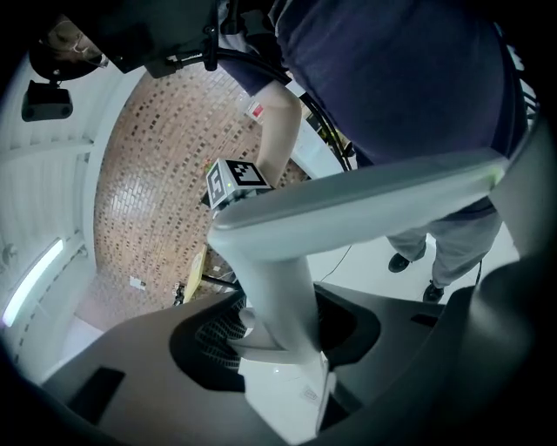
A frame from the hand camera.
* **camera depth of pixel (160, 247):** 1.47 m.
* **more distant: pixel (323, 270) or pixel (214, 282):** Pixel (214, 282).
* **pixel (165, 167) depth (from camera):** 1.13 m.
